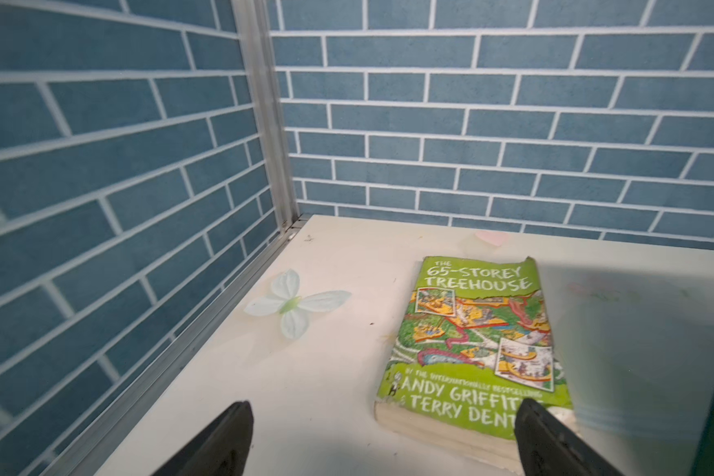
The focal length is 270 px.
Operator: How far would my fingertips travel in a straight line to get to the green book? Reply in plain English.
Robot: Looks like 0.145 meters.
